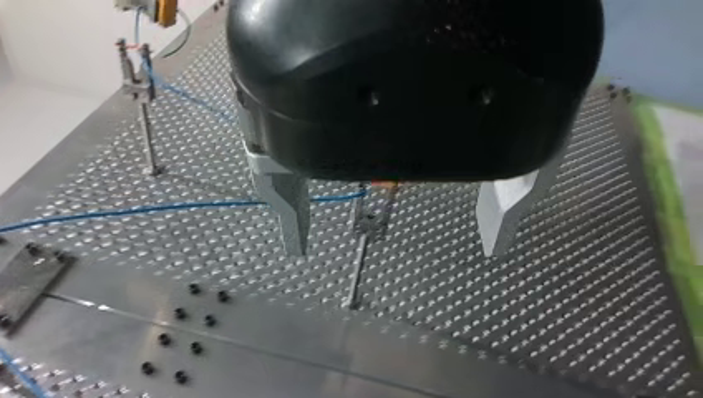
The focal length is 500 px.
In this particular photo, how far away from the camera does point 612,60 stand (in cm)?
98.6

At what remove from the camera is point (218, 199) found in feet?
2.002

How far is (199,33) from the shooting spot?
906 millimetres

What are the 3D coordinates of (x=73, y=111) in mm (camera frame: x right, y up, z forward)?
(-1001, 350, 1797)

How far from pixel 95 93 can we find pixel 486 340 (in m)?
1.802

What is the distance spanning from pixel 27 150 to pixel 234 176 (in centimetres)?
135.0

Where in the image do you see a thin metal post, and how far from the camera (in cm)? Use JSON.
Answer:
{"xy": [357, 274], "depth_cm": 49.3}

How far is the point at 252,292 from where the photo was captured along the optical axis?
0.517m

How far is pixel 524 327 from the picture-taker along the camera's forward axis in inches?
21.08

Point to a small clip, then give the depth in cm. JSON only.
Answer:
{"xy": [370, 218], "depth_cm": 44.3}

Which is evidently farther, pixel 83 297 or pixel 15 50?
pixel 15 50

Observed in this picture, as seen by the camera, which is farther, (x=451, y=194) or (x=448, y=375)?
(x=451, y=194)

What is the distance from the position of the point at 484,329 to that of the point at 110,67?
5.542 ft

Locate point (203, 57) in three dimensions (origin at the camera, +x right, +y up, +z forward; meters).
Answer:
(-0.256, 0.257, 0.849)

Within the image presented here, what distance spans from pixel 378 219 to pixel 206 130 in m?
0.372

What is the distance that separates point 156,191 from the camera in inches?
23.83

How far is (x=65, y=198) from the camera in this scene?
0.578 m

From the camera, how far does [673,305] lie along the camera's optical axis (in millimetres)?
586

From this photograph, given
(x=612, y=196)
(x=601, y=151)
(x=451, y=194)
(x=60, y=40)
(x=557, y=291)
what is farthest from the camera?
(x=60, y=40)
